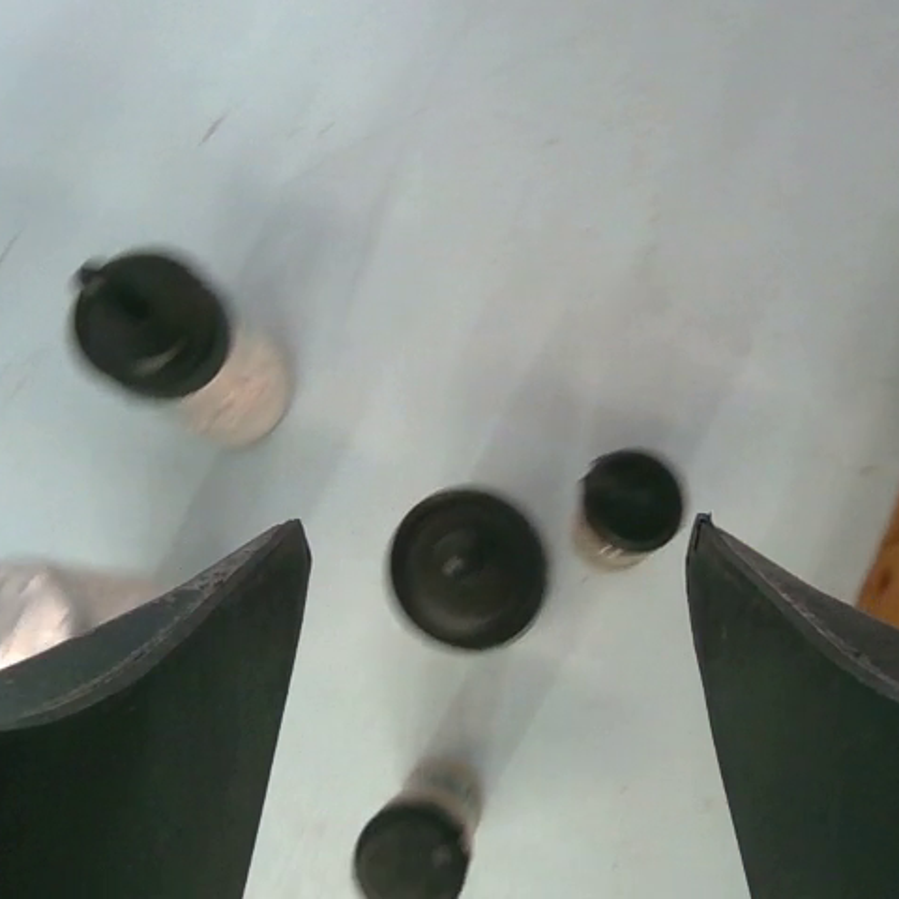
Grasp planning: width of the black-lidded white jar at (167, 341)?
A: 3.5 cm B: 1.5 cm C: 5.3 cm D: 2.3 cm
C: 5.3 cm
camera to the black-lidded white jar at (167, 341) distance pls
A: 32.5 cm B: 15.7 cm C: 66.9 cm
A: 32.5 cm
